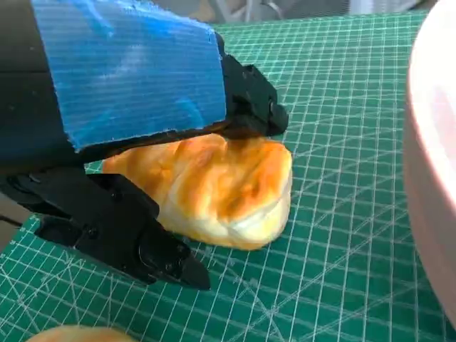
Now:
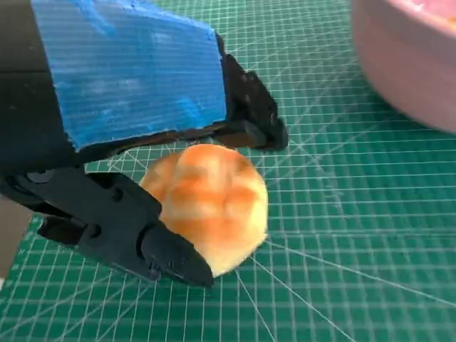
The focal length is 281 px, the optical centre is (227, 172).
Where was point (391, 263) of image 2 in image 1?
out of view
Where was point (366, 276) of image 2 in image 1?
out of view
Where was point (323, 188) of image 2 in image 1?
out of view
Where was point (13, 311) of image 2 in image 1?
out of view
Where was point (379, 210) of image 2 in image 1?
out of view
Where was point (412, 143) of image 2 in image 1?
out of view
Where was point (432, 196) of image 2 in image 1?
out of view
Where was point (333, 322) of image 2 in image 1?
out of view
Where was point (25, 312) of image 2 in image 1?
out of view
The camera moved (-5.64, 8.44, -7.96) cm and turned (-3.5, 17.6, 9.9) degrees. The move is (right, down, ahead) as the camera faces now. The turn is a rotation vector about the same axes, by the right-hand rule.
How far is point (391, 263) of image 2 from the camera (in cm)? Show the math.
In image 1: out of view, so can't triangulate
Estimated depth: about 15.7 cm
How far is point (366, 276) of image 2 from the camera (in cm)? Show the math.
In image 1: out of view, so can't triangulate
Estimated depth: about 15.5 cm
